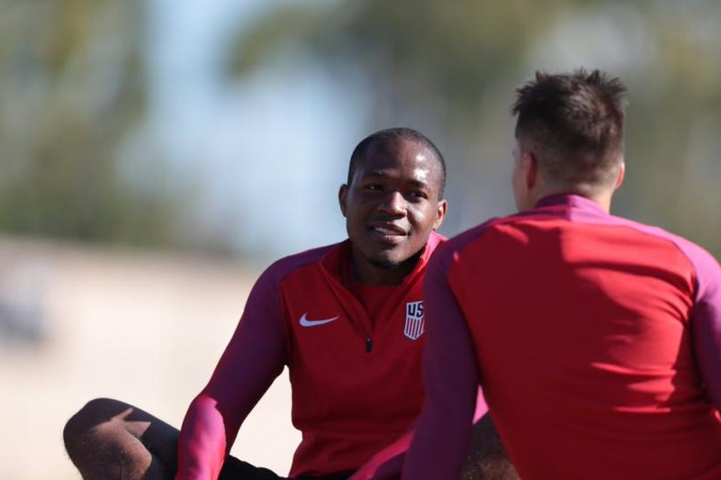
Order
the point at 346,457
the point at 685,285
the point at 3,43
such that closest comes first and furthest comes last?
1. the point at 685,285
2. the point at 346,457
3. the point at 3,43

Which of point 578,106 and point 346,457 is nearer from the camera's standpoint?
point 578,106

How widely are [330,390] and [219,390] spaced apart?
51 cm

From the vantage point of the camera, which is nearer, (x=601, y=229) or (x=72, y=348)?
(x=601, y=229)

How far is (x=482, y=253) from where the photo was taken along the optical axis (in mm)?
9255

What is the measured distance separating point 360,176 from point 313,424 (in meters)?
1.01

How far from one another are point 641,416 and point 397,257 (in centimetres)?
279

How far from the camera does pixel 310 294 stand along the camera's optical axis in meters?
11.7

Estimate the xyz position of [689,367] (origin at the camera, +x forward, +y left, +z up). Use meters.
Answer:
(9.06, -0.98, -0.38)

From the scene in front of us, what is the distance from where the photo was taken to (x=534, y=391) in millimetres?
9130

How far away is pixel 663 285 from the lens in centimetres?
892

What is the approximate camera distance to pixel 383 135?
39.6 ft

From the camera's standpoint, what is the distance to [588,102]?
939 cm

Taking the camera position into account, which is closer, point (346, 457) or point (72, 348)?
point (346, 457)

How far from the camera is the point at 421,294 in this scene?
38.1 ft

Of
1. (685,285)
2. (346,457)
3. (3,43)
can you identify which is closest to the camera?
(685,285)

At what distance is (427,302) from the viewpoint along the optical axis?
31.1ft

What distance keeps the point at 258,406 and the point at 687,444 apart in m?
45.8

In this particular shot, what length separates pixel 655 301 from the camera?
8.91 m

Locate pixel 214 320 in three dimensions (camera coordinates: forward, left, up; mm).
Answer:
(57083, 2730, -1500)

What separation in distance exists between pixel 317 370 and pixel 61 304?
42464 mm

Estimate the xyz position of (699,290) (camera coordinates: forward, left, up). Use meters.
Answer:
(8.92, -0.99, -0.15)

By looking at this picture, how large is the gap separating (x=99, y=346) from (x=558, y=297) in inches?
1777
